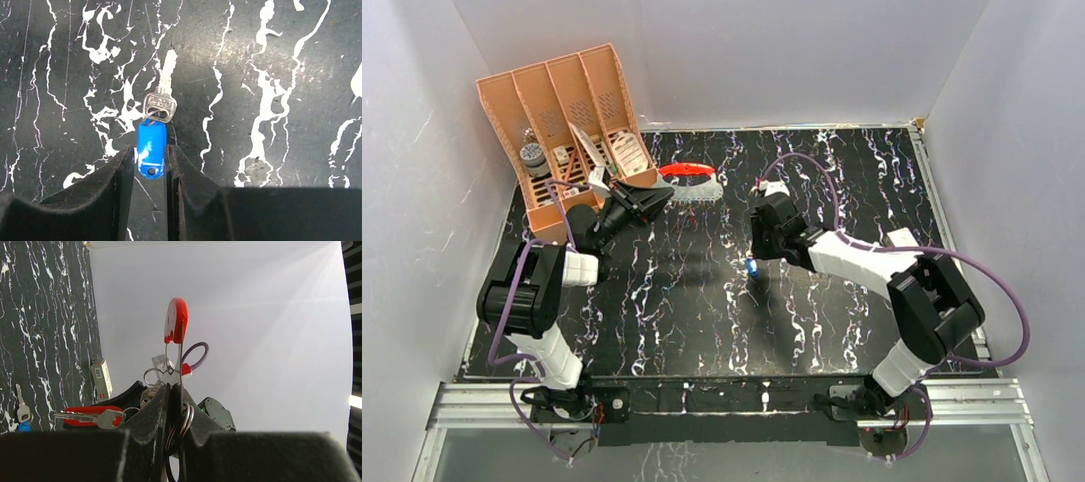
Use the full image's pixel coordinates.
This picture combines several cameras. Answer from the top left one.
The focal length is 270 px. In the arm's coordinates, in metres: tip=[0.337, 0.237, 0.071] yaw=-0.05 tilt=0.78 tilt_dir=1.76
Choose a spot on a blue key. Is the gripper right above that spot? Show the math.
Blue key: at (156, 110)
Where the gripper would land: (164, 135)
Error right in the image ≈ -0.007 m
Error up in the image ≈ 0.017 m
Image right, in the arm's axes = (cos(yaw), sin(yaw)) = (cos(-0.05), sin(-0.05)) = (0.999, -0.050)
Image up, in the arm's axes = (-sin(yaw), cos(yaw)) = (0.050, 0.999)
Move = error right * image right + error up * image up = -0.007 * (0.999, -0.050) + 0.017 * (0.050, 0.999) = (-0.006, 0.017) m
New position = tip + move = (0.337, 0.237) + (-0.006, 0.017) = (0.331, 0.254) m
Distance to move = sqrt((-0.006)^2 + 0.017^2) = 0.018 m
Lined up (within 0.02 m)? 0.018 < 0.02, so yes
